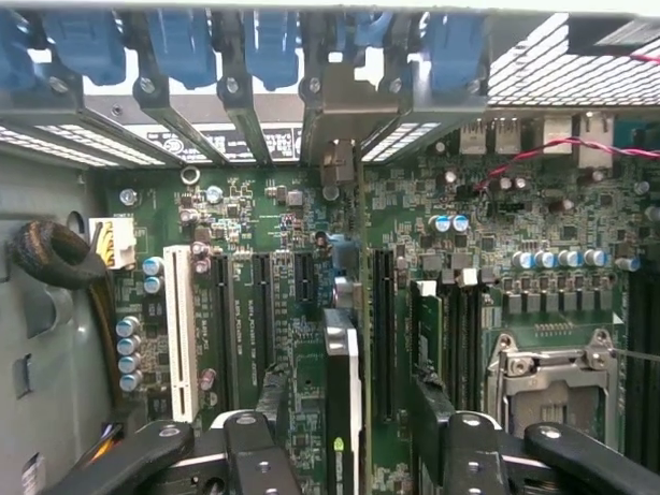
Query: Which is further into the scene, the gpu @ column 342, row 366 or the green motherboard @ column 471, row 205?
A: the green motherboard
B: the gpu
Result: A: the green motherboard
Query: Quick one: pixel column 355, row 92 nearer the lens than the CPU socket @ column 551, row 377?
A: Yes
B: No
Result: A: Yes
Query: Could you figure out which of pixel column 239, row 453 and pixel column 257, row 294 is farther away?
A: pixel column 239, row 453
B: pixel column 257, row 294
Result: B: pixel column 257, row 294
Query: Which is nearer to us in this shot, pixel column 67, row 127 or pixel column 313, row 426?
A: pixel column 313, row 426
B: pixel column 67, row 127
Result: B: pixel column 67, row 127
